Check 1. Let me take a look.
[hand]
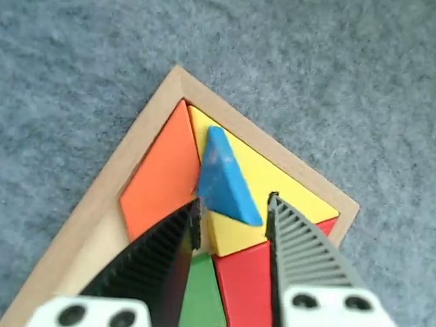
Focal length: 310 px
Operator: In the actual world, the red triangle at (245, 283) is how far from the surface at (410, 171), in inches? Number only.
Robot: 4.9
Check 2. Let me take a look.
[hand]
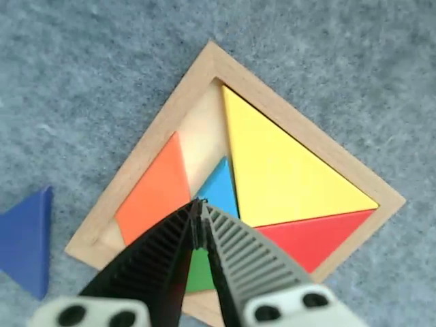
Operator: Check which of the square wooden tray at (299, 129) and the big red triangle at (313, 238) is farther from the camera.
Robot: big red triangle
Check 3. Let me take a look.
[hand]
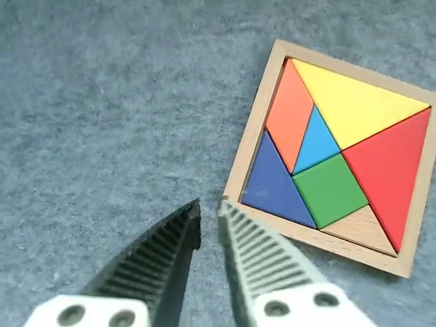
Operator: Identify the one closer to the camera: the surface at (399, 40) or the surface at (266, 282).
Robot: surface at (266, 282)
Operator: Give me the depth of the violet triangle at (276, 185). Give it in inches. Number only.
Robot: 7.5
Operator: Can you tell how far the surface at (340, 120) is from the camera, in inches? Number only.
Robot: 7.8
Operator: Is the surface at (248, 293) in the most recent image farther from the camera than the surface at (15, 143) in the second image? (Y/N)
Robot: N
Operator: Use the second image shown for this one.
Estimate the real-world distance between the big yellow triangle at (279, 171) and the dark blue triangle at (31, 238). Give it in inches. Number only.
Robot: 4.7
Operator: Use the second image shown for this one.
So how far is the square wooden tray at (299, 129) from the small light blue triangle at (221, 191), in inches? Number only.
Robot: 1.8
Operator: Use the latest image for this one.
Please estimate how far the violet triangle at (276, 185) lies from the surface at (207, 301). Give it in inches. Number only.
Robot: 3.2
